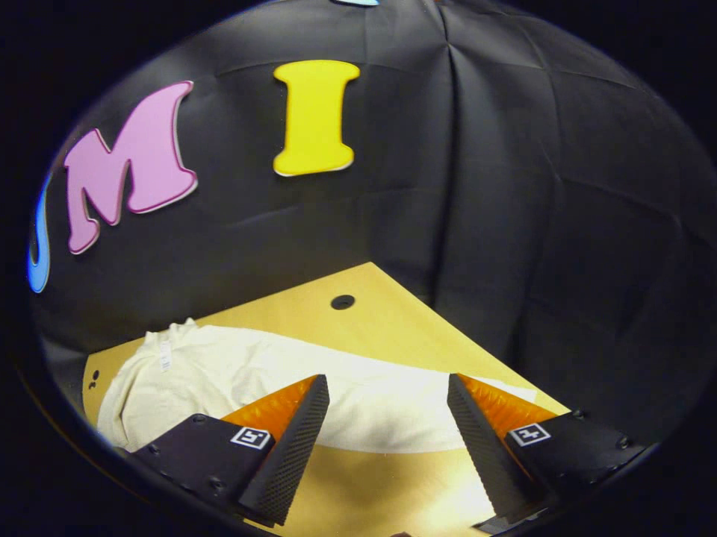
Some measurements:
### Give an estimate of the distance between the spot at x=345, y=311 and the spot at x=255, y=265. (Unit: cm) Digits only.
25.3

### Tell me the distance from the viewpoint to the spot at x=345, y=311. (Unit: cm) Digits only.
50.3

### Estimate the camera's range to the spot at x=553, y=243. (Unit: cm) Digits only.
44.6

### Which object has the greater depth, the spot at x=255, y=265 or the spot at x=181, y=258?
spot at x=255, y=265

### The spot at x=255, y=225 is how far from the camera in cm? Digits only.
49.0

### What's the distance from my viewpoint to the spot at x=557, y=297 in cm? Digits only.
44.9

